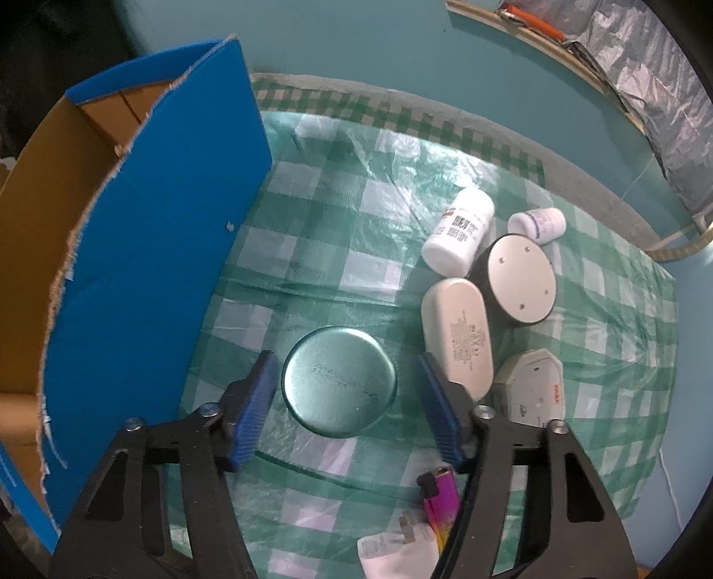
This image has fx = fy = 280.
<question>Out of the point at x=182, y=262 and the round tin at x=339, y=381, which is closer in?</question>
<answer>The round tin at x=339, y=381</answer>
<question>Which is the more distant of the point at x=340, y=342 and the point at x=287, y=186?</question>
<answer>The point at x=287, y=186</answer>
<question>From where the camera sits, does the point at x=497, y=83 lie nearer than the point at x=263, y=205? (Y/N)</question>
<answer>N</answer>
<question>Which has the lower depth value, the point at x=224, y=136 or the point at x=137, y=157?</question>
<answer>The point at x=137, y=157</answer>
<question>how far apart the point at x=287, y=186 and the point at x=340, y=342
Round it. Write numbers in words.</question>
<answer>Thirteen centimetres</answer>
